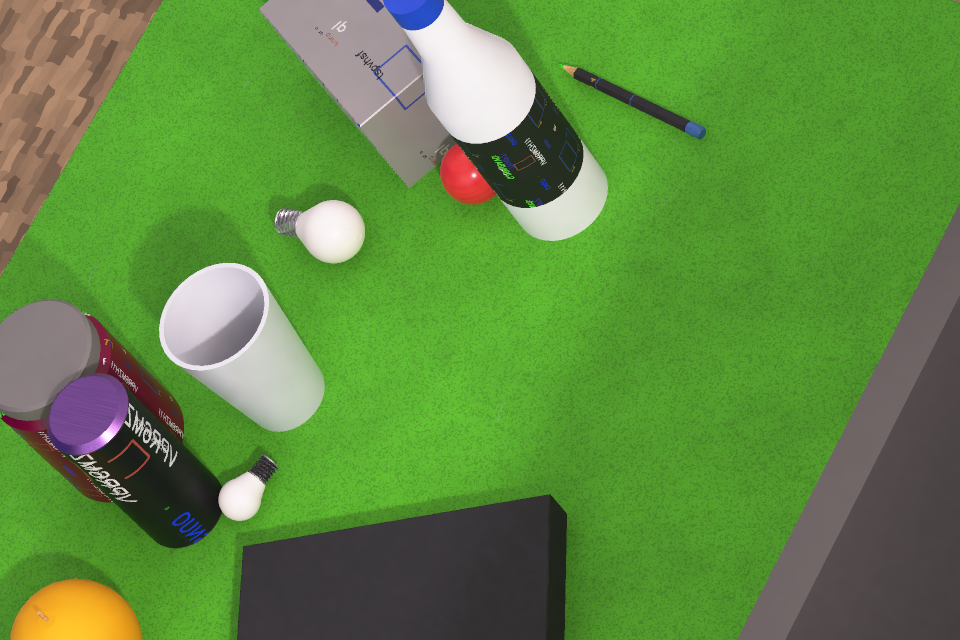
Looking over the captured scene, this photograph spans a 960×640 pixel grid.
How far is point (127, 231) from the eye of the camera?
2.499 m

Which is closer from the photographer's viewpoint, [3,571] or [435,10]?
[435,10]

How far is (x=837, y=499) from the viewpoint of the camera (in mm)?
1625

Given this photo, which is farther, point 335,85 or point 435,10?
point 335,85

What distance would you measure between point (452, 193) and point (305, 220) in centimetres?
9.4

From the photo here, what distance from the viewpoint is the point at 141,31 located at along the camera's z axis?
3.510m

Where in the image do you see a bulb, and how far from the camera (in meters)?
[325,229], 2.388 meters

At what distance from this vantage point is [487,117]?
7.380ft

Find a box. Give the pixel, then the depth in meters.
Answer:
[367,76], 2.382 meters

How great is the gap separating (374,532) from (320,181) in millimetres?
278

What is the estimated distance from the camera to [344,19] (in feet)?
7.912

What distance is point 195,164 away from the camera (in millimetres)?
2504

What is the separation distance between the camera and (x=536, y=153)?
90.14 inches

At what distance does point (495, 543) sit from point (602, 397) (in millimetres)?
116

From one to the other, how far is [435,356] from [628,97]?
197 millimetres

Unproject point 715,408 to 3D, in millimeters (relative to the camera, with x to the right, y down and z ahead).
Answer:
(135, 51, 2258)

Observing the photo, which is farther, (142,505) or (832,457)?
(142,505)

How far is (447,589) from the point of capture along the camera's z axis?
88.10 inches

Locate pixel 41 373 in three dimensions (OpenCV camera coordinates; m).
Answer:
(-0.258, 0.031, 2.308)
